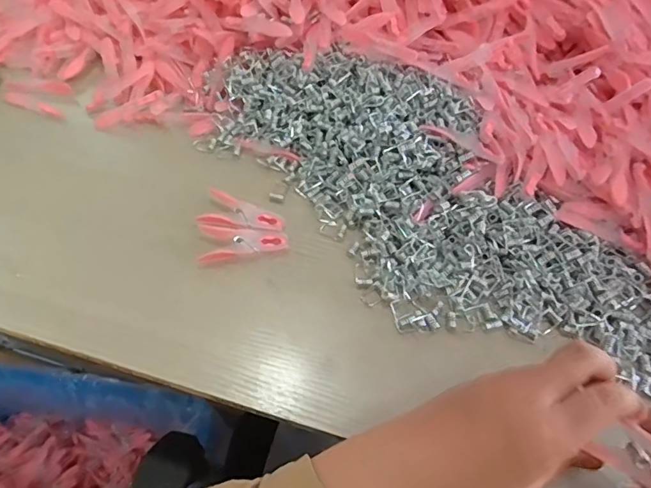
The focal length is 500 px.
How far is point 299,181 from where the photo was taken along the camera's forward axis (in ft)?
1.560

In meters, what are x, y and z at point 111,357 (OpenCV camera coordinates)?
(-0.166, 0.088, 0.381)

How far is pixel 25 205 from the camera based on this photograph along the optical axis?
1.516 ft

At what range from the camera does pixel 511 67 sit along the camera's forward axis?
508 mm

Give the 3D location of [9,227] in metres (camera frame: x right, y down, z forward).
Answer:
(-0.292, -0.016, 0.450)

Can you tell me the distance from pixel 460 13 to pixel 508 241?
26.1cm

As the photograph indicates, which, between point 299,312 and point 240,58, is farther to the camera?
point 240,58

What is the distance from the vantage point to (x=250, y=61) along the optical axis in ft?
1.701

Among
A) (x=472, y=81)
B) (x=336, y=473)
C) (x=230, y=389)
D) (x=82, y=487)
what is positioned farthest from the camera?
(x=82, y=487)

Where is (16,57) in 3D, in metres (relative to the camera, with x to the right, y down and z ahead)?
(-0.360, -0.217, 0.567)

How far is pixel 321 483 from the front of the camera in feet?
0.873

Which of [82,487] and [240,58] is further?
[82,487]

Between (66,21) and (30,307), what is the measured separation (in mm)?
356

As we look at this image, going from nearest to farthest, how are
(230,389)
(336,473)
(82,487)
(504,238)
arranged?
(336,473)
(230,389)
(504,238)
(82,487)

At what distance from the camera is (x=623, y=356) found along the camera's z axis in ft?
1.292

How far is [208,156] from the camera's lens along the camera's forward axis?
1.628 ft

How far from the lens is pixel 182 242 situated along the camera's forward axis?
0.444 meters

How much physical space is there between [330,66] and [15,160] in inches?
12.96

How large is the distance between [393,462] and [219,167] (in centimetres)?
32.4

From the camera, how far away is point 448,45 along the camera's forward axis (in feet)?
1.684

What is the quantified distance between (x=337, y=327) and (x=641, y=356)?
23.3 centimetres

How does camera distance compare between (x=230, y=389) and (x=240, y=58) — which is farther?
(x=240, y=58)

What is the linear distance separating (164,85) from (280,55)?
0.444 ft
